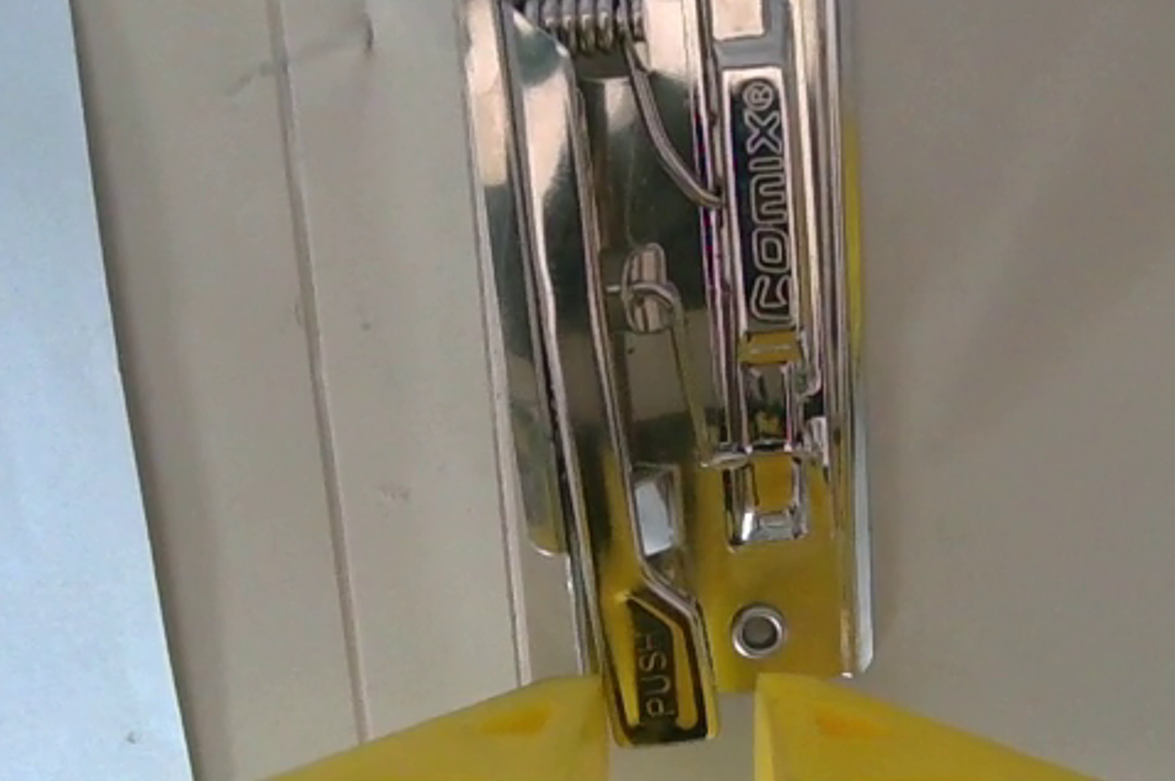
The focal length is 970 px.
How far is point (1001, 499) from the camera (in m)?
0.101
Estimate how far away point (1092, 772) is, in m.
0.105
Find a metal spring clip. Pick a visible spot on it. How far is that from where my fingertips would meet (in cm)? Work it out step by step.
Where the fingertips would meet: pixel (679, 727), depth ≈ 9.3 cm
Metal spring clip: pixel (667, 197), depth ≈ 8.8 cm
Ahead = object depth − fingertip depth = 8.8 − 9.3 = -0.5 cm
Right of the fingertips ≈ -0.1 cm
Down from the fingertips ≈ -5.0 cm
Distance = √(ahead² + right² + down²) = √((-0.5)² + (-0.1)² + (-5.0)²) = 5.0 cm
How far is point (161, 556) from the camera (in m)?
0.104
